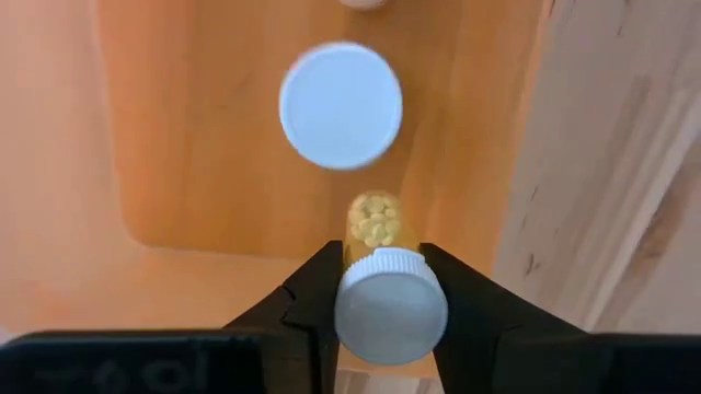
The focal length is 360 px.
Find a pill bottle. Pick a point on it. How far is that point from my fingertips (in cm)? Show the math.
Where the fingertips would meet: pixel (386, 261), depth ~ 11.0 cm
Pill bottle: pixel (390, 297), depth ~ 8.3 cm
Forward = object depth - fingertip depth = 8.3 - 11.0 = -2.7 cm
Right of the fingertips ~ -0.1 cm
Down from the fingertips ~ 0.4 cm
Distance = sqrt(forward**2 + right**2 + down**2) = sqrt((-2.7)**2 + (-0.1)**2 + 0.4**2) = 2.7 cm
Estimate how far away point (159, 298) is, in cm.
21.6
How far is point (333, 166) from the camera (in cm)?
11.5
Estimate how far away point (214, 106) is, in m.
0.18
